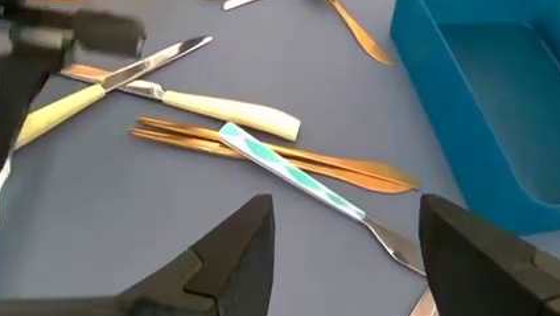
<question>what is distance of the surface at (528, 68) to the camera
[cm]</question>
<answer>approx. 41.0 cm</answer>
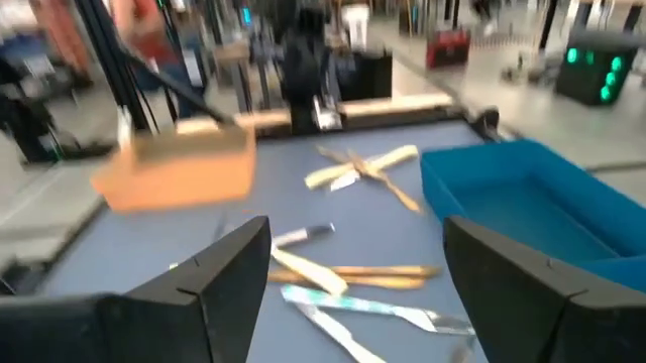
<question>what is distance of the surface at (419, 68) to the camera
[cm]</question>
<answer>approx. 428.6 cm</answer>
